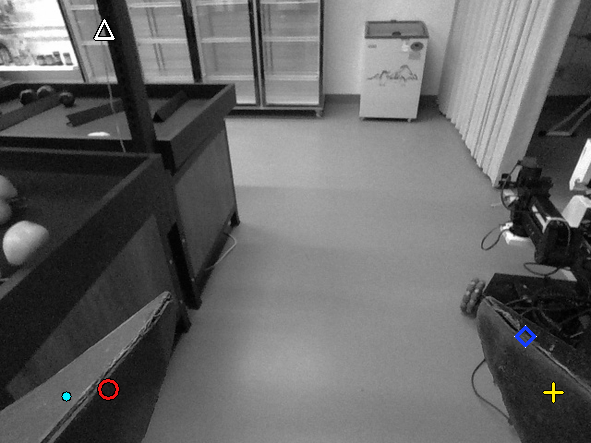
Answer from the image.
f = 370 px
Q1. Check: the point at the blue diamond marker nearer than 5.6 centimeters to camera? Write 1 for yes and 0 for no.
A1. 0

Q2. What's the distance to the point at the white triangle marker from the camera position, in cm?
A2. 91.6 centimeters

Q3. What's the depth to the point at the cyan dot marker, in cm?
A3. 6.4 centimeters

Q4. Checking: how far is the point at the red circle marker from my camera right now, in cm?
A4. 7.0 centimeters

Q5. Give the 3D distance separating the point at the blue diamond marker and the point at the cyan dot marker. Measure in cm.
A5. 9.3 centimeters

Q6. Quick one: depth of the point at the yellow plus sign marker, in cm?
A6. 7.4 centimeters

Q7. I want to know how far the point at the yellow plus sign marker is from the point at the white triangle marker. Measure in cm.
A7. 112.8 centimeters

